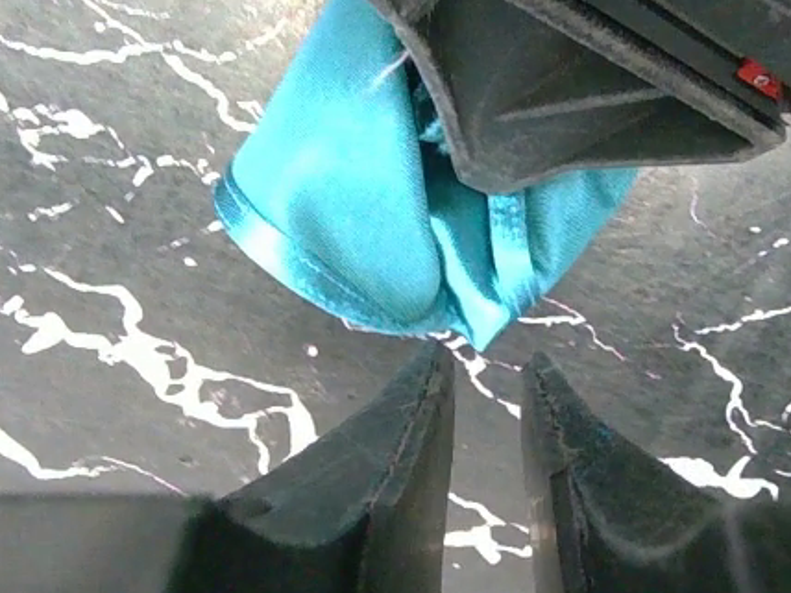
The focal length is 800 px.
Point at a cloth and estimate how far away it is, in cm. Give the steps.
Location: (425, 257)
Endpoints: (268, 104), (550, 287)
Size in pixels = sqrt((550 - 268)^2 + (287 - 104)^2) = 336 px
True size: about 7.8 cm
Distance = focal length * true size / size in pixels = 800 * 7.8 / 336 = 18.6 cm
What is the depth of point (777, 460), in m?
0.239
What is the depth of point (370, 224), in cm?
17.7
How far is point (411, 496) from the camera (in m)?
0.088
